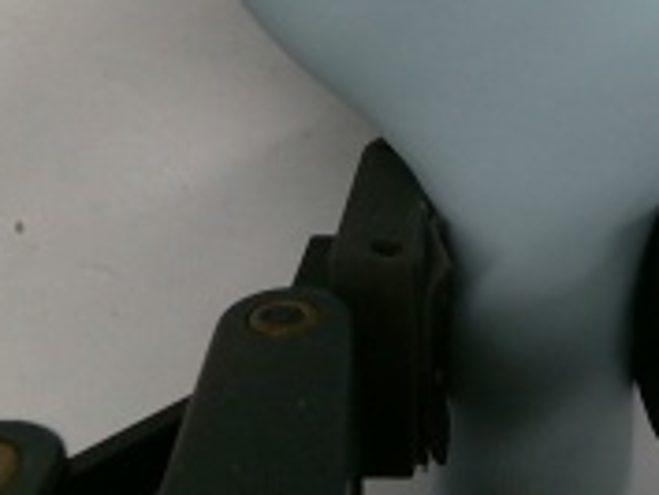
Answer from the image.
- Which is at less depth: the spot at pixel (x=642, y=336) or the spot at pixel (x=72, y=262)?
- the spot at pixel (x=642, y=336)
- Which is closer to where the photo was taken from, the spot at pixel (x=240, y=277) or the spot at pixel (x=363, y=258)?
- the spot at pixel (x=363, y=258)
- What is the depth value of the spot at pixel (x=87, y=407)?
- approx. 126 mm
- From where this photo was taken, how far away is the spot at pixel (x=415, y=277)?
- approx. 76 mm
